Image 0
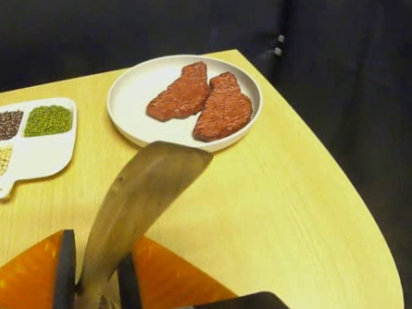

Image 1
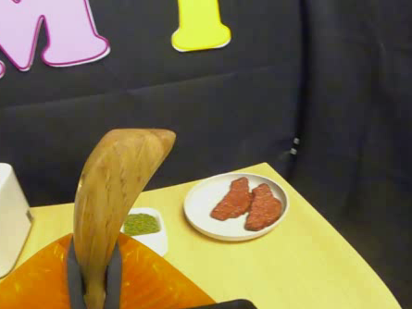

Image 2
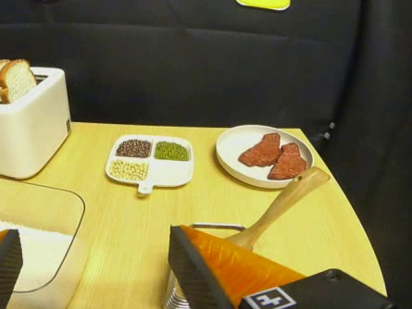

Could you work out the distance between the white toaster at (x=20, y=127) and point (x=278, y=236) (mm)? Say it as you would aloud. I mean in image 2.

four hundred forty-three millimetres

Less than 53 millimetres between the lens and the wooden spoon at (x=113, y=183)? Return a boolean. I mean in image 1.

false

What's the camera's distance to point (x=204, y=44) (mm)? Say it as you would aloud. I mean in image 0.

six hundred fifty-two millimetres

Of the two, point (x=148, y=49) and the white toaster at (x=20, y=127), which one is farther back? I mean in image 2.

point (x=148, y=49)

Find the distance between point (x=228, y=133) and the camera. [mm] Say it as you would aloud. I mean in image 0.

three hundred forty millimetres

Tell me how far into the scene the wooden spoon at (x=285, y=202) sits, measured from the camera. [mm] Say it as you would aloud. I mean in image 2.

two hundred sixty-nine millimetres

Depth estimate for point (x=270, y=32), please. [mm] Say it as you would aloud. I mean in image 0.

seven hundred fifteen millimetres

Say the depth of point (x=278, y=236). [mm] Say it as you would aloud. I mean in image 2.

four hundred twenty-nine millimetres

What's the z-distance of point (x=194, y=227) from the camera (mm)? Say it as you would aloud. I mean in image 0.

two hundred seventy-one millimetres

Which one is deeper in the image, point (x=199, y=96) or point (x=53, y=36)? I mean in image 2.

point (x=199, y=96)

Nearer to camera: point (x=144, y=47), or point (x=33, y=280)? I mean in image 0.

point (x=33, y=280)

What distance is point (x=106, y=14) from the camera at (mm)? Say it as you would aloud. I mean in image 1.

five hundred fifty-six millimetres

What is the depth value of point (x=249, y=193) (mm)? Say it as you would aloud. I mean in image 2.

five hundred eighteen millimetres

